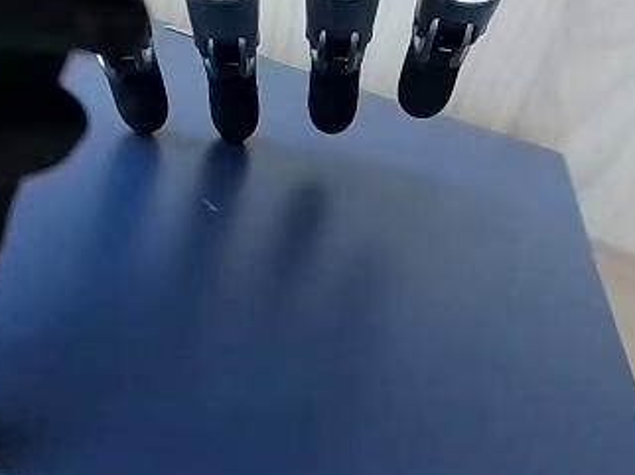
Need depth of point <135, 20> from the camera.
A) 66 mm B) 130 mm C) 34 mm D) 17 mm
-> A) 66 mm
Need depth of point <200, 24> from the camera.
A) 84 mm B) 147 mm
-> B) 147 mm
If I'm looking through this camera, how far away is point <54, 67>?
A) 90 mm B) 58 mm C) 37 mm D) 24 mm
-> B) 58 mm
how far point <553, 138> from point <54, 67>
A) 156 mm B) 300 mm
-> B) 300 mm
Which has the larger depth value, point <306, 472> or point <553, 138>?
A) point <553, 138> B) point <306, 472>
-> A) point <553, 138>
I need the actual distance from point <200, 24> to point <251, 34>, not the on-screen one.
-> 13 mm
